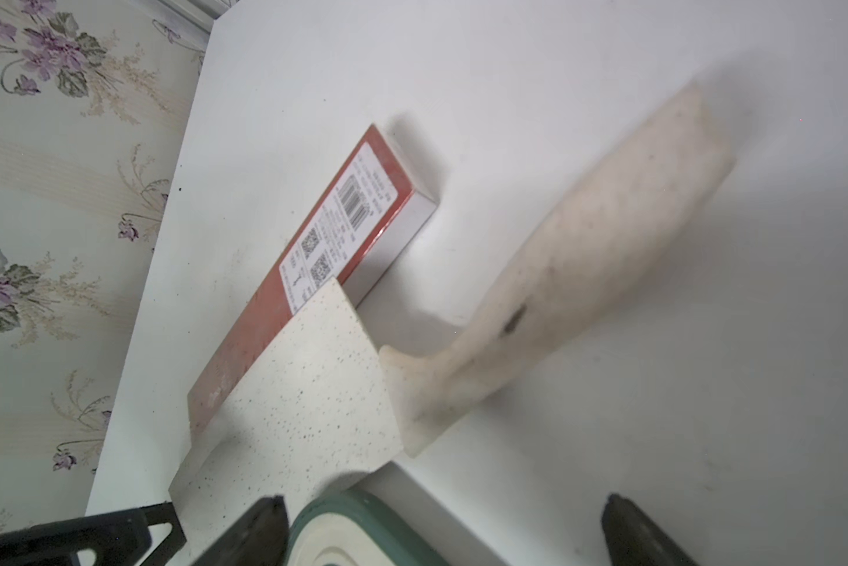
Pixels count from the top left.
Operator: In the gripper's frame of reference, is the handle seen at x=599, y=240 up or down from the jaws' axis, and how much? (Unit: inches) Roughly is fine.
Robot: 2 inches up
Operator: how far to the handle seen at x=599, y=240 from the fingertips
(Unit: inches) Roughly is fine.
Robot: ~3 inches
